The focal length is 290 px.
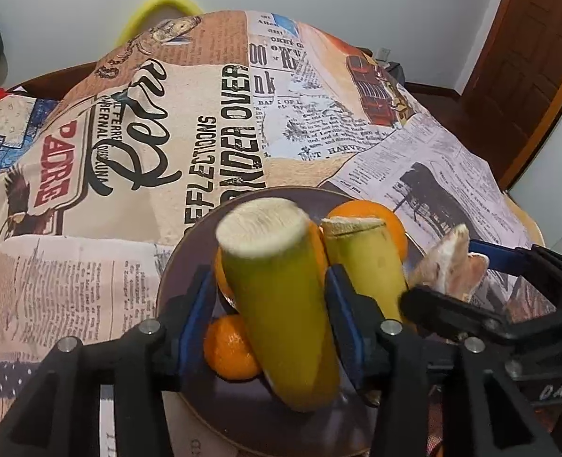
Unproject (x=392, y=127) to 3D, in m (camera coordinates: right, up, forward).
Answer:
(0.156, 0.136, 0.361)

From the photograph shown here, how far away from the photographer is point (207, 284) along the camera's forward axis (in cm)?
10.6

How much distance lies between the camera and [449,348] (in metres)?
0.071

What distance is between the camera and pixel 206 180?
0.250 meters

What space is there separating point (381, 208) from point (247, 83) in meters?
0.306

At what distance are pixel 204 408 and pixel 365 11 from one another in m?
1.763

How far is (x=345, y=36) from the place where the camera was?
4.391 feet

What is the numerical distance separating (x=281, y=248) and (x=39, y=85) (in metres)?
0.911

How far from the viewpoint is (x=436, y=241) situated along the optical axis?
0.241 meters

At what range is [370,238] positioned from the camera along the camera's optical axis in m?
0.138

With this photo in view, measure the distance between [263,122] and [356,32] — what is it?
1.455m

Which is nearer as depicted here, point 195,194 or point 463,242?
point 463,242

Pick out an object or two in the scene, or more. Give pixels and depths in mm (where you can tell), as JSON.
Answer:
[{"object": "newspaper-print cloth", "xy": [107, 159], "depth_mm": 245}, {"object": "brown door", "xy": [549, 22]}, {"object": "dark round plate", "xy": [272, 432], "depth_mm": 132}]

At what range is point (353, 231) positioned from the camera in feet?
0.459

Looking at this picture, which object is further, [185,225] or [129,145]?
[129,145]

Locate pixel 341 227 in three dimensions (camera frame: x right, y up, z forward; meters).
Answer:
(0.030, 0.000, 0.143)

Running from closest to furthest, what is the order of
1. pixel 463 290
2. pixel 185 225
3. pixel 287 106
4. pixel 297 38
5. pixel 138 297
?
pixel 463 290, pixel 138 297, pixel 185 225, pixel 287 106, pixel 297 38

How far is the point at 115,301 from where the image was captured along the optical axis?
6.43 inches
